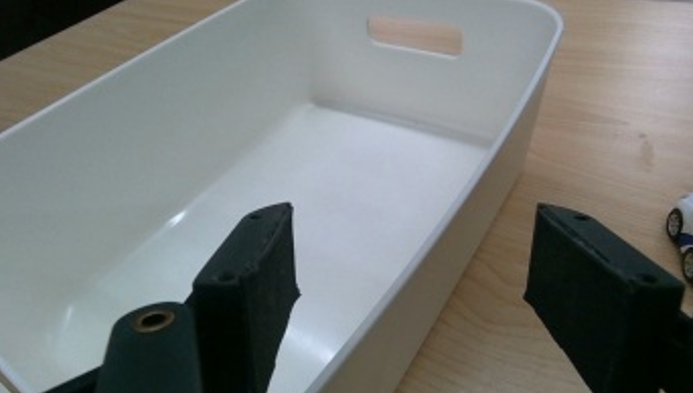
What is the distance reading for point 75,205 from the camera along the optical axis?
246mm

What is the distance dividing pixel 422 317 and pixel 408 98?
0.645 ft

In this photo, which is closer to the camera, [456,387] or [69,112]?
[456,387]

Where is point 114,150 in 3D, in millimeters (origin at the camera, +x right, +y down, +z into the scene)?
(-130, -25, 256)

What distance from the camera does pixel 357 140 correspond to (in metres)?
0.324

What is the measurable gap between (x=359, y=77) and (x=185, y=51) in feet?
0.419

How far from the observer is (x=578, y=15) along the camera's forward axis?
1.361 ft

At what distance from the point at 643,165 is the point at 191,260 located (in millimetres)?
282

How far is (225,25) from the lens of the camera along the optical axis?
0.962 ft

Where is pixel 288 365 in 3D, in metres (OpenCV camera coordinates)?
(-0.027, 0.080, 0.207)

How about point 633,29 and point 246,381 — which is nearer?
point 246,381

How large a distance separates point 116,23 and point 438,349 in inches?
22.89

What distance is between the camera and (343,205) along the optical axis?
0.278 meters

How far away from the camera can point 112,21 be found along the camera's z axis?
586mm

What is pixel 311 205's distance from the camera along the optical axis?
282 mm

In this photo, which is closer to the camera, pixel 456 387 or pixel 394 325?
pixel 394 325

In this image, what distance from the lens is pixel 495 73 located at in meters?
0.273

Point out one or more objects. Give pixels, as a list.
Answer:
- bin wall (473, 219)
